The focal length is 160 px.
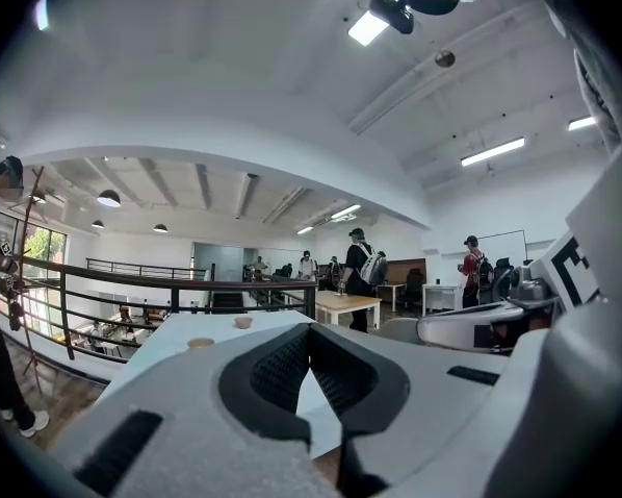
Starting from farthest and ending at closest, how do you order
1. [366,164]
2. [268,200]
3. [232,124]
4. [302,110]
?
1. [268,200]
2. [366,164]
3. [302,110]
4. [232,124]

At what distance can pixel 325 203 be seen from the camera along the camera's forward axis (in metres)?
5.265

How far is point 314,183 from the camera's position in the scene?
1734 mm

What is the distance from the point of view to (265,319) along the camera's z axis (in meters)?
1.048

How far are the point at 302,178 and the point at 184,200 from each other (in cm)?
580.3

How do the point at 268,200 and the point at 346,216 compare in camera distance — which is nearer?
the point at 346,216

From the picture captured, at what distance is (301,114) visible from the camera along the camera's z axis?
1.727 meters

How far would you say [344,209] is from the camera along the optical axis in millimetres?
4408

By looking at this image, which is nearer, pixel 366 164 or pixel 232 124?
pixel 232 124

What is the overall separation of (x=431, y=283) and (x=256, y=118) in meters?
4.834

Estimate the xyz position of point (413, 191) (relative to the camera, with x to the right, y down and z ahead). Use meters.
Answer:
(2.287, -1.278, 3.063)

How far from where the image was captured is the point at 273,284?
4.561 ft

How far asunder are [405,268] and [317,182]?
149.69 inches

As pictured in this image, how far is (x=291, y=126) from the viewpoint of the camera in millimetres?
1639

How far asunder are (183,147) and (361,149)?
7.928ft

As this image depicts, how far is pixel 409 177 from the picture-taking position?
3.046 meters

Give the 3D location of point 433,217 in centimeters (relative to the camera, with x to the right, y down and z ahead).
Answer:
(316.6, -81.3, 348.3)

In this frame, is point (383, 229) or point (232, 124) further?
point (383, 229)

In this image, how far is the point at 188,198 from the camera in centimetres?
476.7

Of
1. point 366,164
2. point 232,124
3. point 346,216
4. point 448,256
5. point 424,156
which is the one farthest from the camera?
point 346,216

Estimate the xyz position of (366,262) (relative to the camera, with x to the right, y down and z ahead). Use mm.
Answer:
(793, 186, 2181)

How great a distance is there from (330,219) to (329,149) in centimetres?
317.5

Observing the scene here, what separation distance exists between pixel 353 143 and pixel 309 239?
14.999 feet
